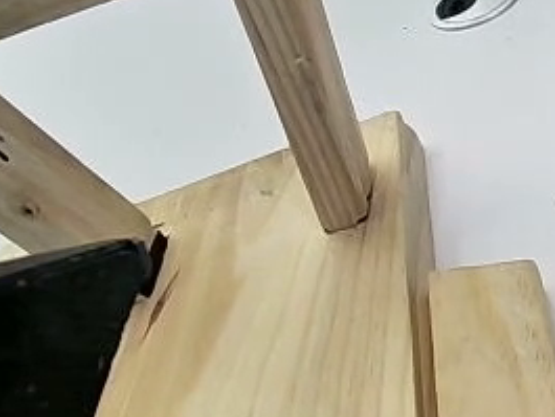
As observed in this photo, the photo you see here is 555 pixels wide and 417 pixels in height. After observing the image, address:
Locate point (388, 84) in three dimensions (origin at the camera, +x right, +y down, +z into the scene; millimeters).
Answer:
(59, -67, 342)

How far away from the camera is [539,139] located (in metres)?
0.25

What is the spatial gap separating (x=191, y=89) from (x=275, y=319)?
0.922ft

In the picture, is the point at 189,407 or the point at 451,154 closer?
the point at 189,407

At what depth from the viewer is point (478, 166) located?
0.26 meters

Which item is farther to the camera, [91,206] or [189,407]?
[91,206]

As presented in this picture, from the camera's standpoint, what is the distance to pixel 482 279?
0.19 meters

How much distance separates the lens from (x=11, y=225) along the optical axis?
27.3 centimetres

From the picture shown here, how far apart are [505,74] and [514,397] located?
18.6cm

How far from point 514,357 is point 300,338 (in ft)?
0.23

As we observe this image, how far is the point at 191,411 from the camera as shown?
0.700 ft

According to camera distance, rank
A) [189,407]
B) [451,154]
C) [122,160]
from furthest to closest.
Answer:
[122,160]
[451,154]
[189,407]

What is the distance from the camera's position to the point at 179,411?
21.6 centimetres

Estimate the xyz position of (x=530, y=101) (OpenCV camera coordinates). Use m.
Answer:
(0.112, -0.049, 0.269)

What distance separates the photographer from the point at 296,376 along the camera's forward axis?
0.20 m

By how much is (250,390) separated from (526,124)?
0.16 m

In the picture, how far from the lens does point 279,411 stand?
19.2 cm

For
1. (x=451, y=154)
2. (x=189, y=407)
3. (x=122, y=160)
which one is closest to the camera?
(x=189, y=407)

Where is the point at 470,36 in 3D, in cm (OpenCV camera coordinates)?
(10.3, -9.4, 33.3)

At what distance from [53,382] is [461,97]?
10.02 inches

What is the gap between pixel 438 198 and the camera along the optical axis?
25.9 centimetres

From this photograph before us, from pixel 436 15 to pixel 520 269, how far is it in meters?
0.23
